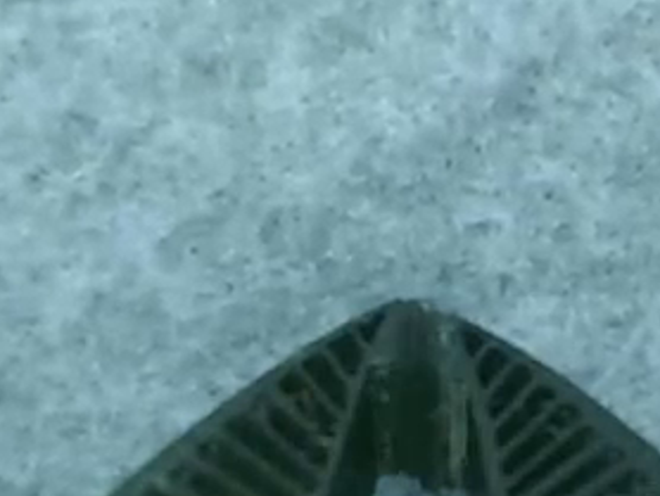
Estimate depth: pixel (x=357, y=459). Answer: 106 mm from the camera.
How far back from the lens is pixel (x=174, y=264)? Answer: 135 mm from the camera.
Need depth of pixel (x=542, y=285) from the camera. Answer: Its depth is about 126 mm.
Estimate the distance from the camera to pixel (x=570, y=366). Answer: 126 mm or so.
how far pixel (x=219, y=53) from pixel (x=357, y=459) Answer: 55 mm or so.
Tell me how far it is between pixel (x=174, y=264) and pixel (x=138, y=323). Answer: It's about 8 mm.
Tell me how far into the scene pixel (x=219, y=55) sits, measured from the camera. Answer: 134 mm from the camera.
What depth does the camera see pixel (x=219, y=53) at? Answer: About 135 mm from the camera.
